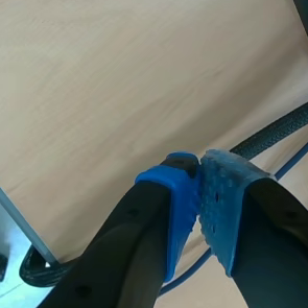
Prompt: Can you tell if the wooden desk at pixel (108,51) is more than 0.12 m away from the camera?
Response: yep

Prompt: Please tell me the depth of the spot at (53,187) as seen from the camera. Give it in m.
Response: It's about 0.286 m away.

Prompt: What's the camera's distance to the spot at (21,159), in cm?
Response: About 27.6 cm from the camera.

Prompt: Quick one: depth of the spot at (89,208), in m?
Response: It's roughly 0.294 m from the lens.

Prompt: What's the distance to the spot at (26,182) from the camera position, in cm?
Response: Roughly 28.2 cm.

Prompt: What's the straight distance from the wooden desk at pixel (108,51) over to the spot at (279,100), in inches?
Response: roughly 5.0 in

